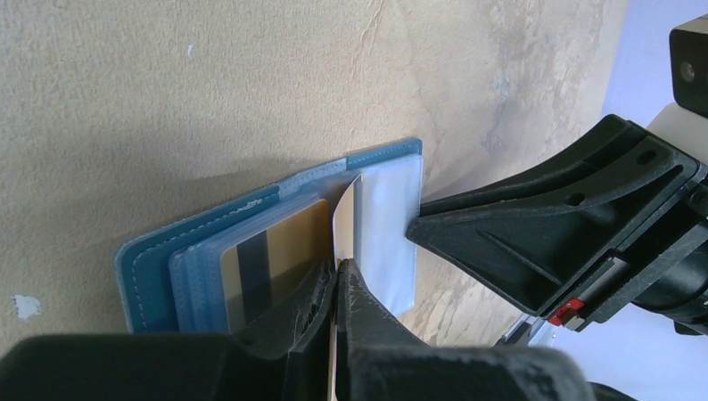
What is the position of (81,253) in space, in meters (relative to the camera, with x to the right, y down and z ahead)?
(-0.075, 0.015, 0.105)

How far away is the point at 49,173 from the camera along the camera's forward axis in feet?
0.312

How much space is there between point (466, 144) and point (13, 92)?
0.740ft

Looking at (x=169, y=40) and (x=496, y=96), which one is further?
(x=496, y=96)

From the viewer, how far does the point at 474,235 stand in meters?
0.197

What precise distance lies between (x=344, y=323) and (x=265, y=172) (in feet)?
0.250

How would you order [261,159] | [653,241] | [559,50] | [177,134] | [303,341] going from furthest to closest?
[559,50], [653,241], [261,159], [177,134], [303,341]

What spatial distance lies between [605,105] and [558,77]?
244 mm

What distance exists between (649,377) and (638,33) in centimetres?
50.9

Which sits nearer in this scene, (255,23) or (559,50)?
(255,23)

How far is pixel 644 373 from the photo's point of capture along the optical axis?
586 mm

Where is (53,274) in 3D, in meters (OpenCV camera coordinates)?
(-0.080, 0.019, 0.101)

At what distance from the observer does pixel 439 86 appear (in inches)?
8.32

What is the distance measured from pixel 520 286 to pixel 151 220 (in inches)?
6.97

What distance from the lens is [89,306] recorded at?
0.359 ft

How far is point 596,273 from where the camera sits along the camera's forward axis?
0.588 feet

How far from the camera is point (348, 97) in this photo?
163 mm

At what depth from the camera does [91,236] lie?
0.105 m

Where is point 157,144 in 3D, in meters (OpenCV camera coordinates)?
(-0.057, -0.016, 0.112)

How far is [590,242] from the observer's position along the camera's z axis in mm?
181

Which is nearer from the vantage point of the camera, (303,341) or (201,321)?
(303,341)

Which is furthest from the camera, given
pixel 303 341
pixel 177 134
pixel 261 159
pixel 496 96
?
pixel 496 96

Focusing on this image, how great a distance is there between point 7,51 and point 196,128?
1.78 inches
